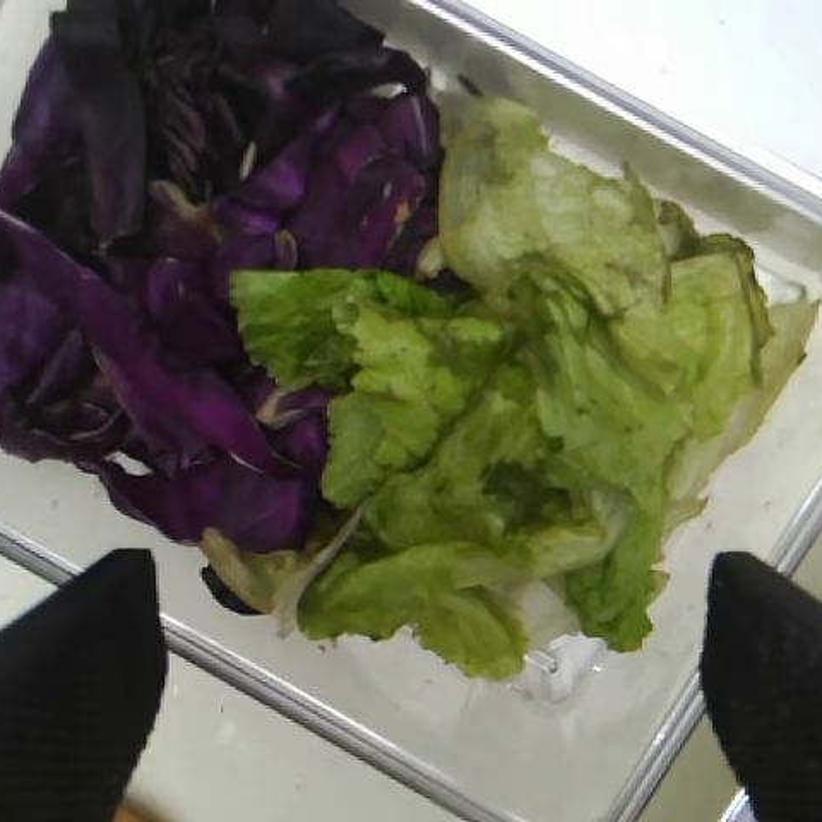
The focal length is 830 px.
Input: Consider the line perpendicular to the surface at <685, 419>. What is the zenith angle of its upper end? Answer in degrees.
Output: 44
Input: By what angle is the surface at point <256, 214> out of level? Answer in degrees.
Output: 16
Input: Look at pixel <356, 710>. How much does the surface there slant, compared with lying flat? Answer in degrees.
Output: 0
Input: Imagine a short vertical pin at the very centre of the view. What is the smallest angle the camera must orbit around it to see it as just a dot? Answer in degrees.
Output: 10
